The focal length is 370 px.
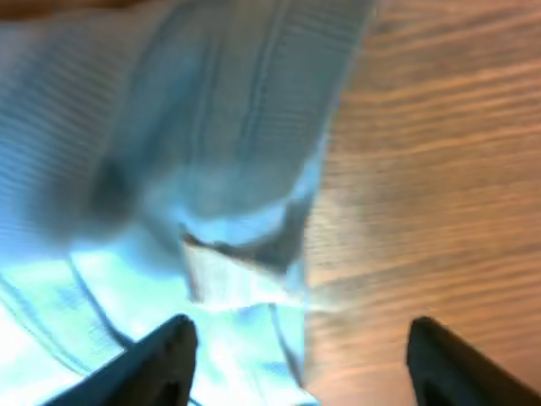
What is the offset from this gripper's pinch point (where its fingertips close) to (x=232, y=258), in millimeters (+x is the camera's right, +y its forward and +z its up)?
(-21, 42, 14)

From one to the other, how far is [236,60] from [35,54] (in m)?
0.052

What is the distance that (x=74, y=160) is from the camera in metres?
0.115

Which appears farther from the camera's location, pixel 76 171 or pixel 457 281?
pixel 457 281

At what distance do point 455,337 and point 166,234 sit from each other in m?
0.096

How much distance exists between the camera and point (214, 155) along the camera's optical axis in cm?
11.8

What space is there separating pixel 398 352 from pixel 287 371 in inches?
2.23

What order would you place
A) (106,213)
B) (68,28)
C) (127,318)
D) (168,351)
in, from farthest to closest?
(127,318)
(106,213)
(68,28)
(168,351)

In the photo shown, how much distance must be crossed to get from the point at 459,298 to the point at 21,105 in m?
0.179

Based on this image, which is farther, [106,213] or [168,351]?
[106,213]

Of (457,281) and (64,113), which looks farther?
(457,281)

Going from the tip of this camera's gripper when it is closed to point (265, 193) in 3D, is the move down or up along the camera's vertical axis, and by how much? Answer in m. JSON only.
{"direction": "up", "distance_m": 0.038}

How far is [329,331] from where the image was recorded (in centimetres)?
17.0

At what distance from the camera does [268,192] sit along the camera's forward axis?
124 millimetres

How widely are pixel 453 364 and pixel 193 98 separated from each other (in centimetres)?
9.4

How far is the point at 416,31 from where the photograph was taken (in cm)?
10.0

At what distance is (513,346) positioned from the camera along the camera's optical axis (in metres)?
0.182

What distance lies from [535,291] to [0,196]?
8.42 inches

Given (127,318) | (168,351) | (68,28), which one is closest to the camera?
(168,351)

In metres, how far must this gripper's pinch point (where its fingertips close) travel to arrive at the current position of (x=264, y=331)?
0.070

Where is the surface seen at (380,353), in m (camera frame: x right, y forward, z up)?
(0.056, 0.180, -0.076)

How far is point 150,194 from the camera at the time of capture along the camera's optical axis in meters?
0.124

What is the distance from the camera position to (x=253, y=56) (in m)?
0.104

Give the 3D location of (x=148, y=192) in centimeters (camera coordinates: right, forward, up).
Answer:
(-4.0, 12.3, 0.4)

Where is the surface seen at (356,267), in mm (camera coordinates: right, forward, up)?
(36, 148, -27)

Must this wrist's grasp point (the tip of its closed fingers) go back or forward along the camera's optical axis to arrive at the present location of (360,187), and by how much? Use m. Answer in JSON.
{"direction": "forward", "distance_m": 0.033}

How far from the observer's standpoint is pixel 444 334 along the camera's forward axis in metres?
0.076
